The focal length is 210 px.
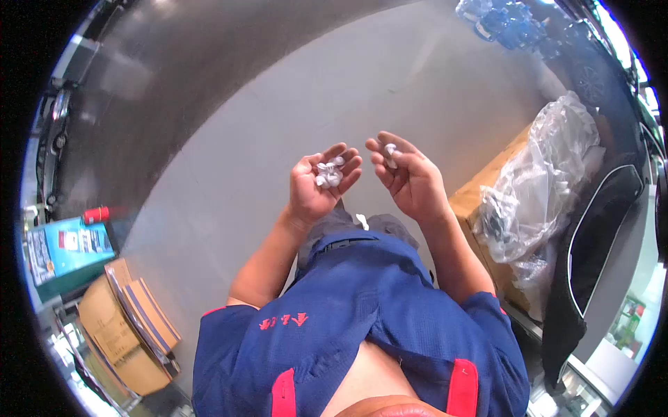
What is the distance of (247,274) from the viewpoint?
353 millimetres

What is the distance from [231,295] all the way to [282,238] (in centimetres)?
16.1

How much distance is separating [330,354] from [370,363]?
1.60 inches

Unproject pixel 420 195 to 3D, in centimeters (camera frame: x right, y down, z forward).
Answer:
(11.1, -3.0, 31.2)

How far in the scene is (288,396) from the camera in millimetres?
123

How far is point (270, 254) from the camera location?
0.36 meters

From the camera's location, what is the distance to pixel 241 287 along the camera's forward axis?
0.35 meters

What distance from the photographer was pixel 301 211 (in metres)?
0.37

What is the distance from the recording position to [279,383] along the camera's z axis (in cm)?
12.5

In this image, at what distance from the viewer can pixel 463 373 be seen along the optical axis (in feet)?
0.41

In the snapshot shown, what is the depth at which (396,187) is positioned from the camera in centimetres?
34.5

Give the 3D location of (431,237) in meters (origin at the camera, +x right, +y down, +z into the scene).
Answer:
(0.141, 0.039, 0.339)

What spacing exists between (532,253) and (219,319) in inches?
61.44

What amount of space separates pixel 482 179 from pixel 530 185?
0.35 metres

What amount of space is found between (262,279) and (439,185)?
1.126 ft

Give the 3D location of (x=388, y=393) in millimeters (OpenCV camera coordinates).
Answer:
(38, 163, 140)

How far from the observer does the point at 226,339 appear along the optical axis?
214mm
